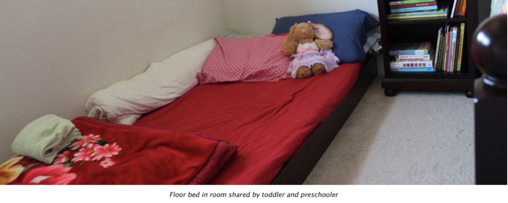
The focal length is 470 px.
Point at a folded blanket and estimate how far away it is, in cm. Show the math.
Location: (46, 138)
Edges: (12, 149), (75, 128)
Size in the image = sqrt((75 - 12)^2 + (149 - 128)^2) = 66 px
Actual size: about 28.7 cm
Distance from the camera = focal length * actual size / size in the image = 470 * 28.7 / 66 = 204.4 cm
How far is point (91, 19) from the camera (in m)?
2.531
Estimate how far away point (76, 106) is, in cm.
247.5
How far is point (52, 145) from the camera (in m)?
2.008
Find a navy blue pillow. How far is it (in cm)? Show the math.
Location: (341, 30)
Edges: (276, 19), (366, 36)
Size in the image = sqrt((366 - 276)^2 + (36 - 19)^2) = 92 px
Actual size: about 54.3 cm
Distance from the camera = focal length * actual size / size in the image = 470 * 54.3 / 92 = 277.4 cm
